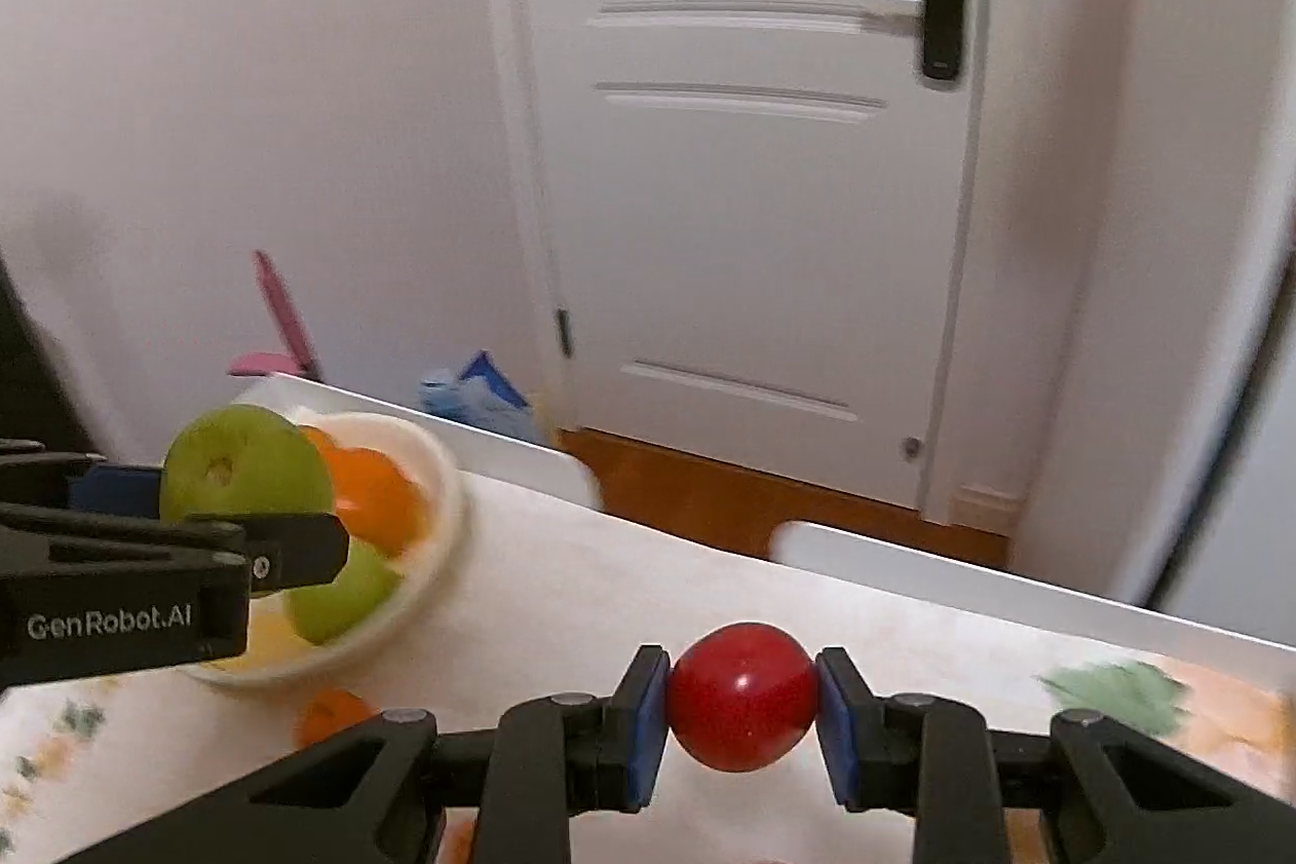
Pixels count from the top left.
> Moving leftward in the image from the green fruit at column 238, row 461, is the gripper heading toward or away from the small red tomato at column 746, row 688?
away from
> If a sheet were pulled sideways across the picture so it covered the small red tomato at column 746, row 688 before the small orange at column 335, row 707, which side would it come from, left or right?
right
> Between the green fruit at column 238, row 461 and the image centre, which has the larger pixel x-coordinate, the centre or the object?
the centre
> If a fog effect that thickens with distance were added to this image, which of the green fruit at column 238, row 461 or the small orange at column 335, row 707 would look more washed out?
the small orange
